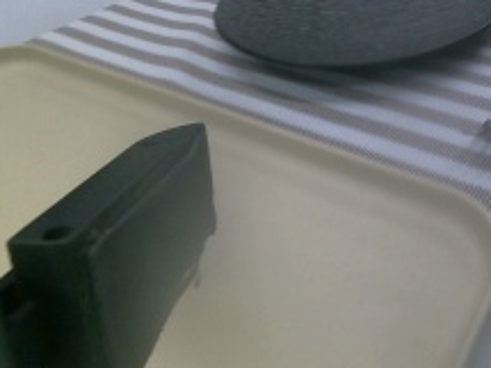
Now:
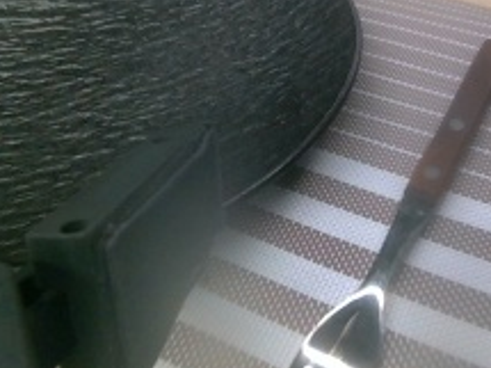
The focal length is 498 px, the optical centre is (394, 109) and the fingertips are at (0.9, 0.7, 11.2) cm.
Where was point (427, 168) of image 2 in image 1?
out of view
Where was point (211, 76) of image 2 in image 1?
[416, 4]
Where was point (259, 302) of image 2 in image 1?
[461, 100]
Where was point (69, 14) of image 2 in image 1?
out of view
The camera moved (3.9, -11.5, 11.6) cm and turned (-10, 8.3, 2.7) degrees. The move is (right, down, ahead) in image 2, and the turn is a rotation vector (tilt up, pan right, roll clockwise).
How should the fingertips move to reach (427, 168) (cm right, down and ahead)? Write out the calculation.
In image 1: out of view, so can't triangulate
Depth: about 19.0 cm
Right of the camera = (x - centre x) * depth / focal length = (427 - 394) * 19.0 / 498 = 1.3 cm
Down from the camera = (y - centre y) * depth / focal length = (168 - 109) * 19.0 / 498 = 2.3 cm
Offset = (right, down, depth) - fingertips = (1.3, 2.3, 19.0) - (0.9, 0.7, 11.2) = (0.4, 1.6, 7.8) cm
Would the fingertips close on that exact spot? no
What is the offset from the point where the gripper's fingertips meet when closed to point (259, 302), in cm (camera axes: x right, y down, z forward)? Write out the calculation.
In image 1: (461, 100)
Lens distortion: small
Without the rotation = (461, 100) rotated by (10, -8.3, -2.7) degrees = (386, 11)
Disparity in y = 11 - 302 = -291 px
Pixels from centre = 11 - 109 = -98 px
Depth = (focal length * move down - pixels from centre * move ahead) / disparity = (498 * (-11.5) - (-98) * 11.6) / (-291) = (-5727 - (-1136.8)) / (-291) = -4590.2 / (-291) = 15.8 cm
Right of the camera = (x - centre x) * depth / focal length = (259 - 394) * 15.8 / 498 = -4.3 cm
Down from the camera = (y - centre y) * depth / focal length = (302 - 109) * 15.8 / 498 = 6.1 cm
Offset = (right, down, depth) - fingertips = (-4.3, 6.1, 15.8) - (0.9, 0.7, 11.2) = (-5.2, 5.4, 4.6) cm
Would the fingertips close on that exact spot? no
